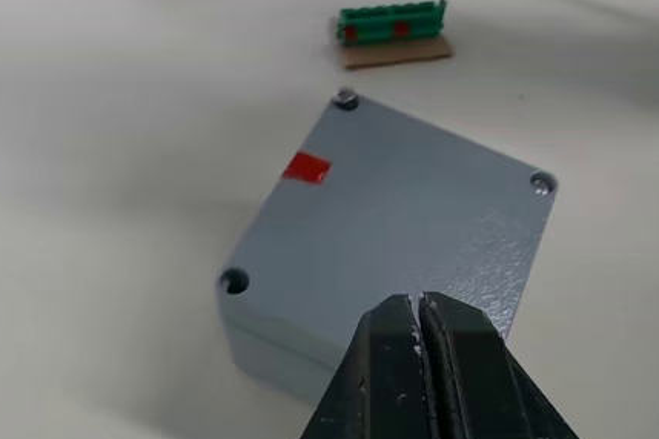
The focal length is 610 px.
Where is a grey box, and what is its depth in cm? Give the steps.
Location: (417, 211)
Edge pixels: (256, 215), (510, 321)
Size in the image = sqrt((510 - 256)**2 + (321 - 215)**2) = 275 px
Physical size ~ 6.9 cm
Distance from the camera = focal length * physical size / size in the image = 610 * 6.9 / 275 = 15.3 cm
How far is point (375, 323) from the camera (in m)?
0.08
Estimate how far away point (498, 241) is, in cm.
15.8
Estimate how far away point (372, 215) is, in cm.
15.7
